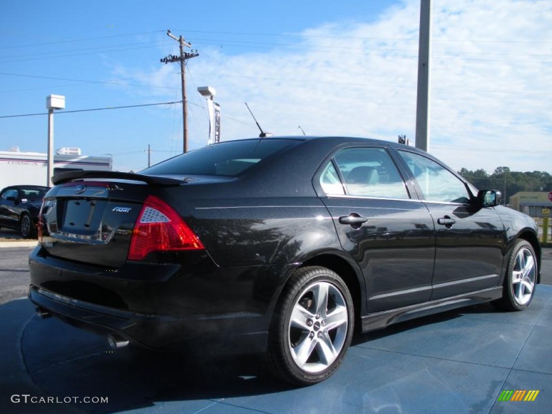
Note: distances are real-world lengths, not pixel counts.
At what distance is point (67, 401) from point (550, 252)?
15314 mm

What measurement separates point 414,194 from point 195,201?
2006 mm

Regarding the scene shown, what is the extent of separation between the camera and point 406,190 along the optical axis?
3.96m

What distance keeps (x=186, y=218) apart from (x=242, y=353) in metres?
0.81

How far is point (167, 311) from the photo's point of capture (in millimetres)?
2523

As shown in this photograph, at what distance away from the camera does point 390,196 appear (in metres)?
3.80

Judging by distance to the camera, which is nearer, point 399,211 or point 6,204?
point 399,211

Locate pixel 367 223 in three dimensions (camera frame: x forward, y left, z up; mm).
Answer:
(3396, -610, -107)

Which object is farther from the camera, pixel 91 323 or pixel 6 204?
pixel 6 204

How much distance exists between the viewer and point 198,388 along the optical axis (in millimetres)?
3047

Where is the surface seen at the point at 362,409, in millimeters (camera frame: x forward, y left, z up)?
(2740, -469, -1098)

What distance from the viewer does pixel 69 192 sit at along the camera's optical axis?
3.07 meters

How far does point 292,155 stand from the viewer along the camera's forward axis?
3.30 m

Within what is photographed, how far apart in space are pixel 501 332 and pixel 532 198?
199 feet

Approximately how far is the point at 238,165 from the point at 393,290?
4.62 feet

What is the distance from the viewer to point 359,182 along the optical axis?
12.0 ft

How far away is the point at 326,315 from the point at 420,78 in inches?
279

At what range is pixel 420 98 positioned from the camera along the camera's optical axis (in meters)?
9.15

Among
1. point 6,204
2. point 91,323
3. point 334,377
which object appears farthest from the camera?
point 6,204

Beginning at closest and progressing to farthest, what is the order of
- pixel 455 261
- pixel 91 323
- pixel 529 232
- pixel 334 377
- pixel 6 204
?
pixel 91 323
pixel 334 377
pixel 455 261
pixel 529 232
pixel 6 204

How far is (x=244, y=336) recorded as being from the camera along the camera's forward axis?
8.98 ft

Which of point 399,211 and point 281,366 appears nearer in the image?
point 281,366

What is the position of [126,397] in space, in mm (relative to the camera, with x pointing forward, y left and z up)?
(2898, 853, -1093)
